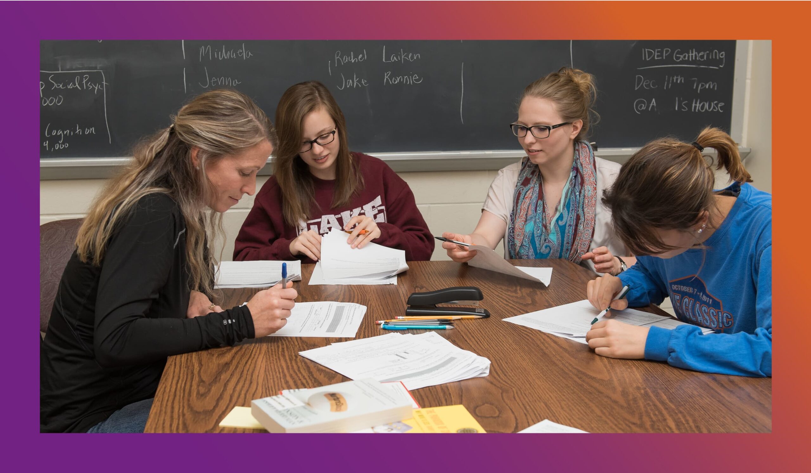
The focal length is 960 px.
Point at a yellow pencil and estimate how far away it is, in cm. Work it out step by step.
Location: (433, 318)
Edge pixels: (383, 320), (483, 317)
Span in the image = sqrt((483 - 383)**2 + (320 - 317)**2) = 100 px
Actual span ~ 18.5 cm
Distance from the camera = focal length * actual span / span in the image = 960 * 18.5 / 100 = 177.6 cm
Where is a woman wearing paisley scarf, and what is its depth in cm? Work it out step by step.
Location: (552, 184)
Edge pixels: (542, 257), (565, 67)
Span in the image = sqrt((565 - 542)**2 + (257 - 67)**2) = 191 px
Actual span ~ 48.0 cm
Distance from the camera = focal length * actual span / span in the image = 960 * 48.0 / 191 = 241.3 cm
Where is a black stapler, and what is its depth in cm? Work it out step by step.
Location: (446, 298)
Edge pixels: (408, 304), (483, 298)
Span in the image = sqrt((483 - 408)**2 + (304 - 298)**2) = 75 px
Actual span ~ 14.5 cm
Distance from the camera = focal length * actual span / span in the image = 960 * 14.5 / 75 = 185.6 cm
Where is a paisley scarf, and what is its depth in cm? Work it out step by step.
Location: (565, 218)
Edge pixels: (526, 257), (593, 150)
Span in the image = sqrt((593 - 526)**2 + (257 - 150)**2) = 126 px
Actual span ~ 31.7 cm
Distance from the camera = focal length * actual span / span in the image = 960 * 31.7 / 126 = 241.5 cm
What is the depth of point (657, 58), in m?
3.14
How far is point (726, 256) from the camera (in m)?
1.63
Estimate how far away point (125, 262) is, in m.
1.55
